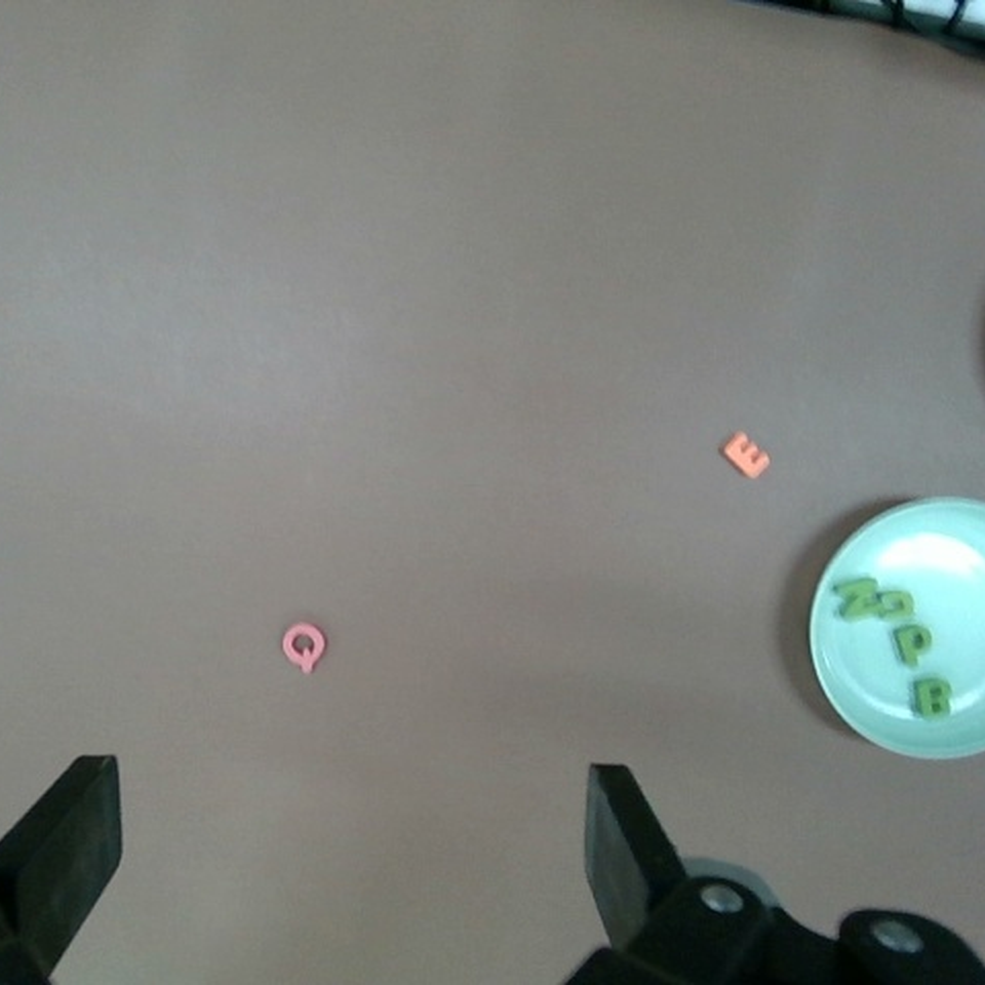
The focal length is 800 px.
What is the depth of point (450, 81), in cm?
60.8
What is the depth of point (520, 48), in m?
0.60
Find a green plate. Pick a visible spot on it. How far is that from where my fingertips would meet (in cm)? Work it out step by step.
Where the fingertips would meet: at (354, 801), depth ≈ 16.4 cm
Green plate: at (934, 604), depth ≈ 61.7 cm
Forward = object depth - fingertip depth = 61.7 - 16.4 = 45.3 cm
Right of the fingertips ≈ 42.5 cm
Down from the fingertips ≈ 1.9 cm
Total distance = √(forward² + right² + down²) = √(45.3² + 42.5² + 1.9²) = 62.1 cm
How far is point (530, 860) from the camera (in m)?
0.65
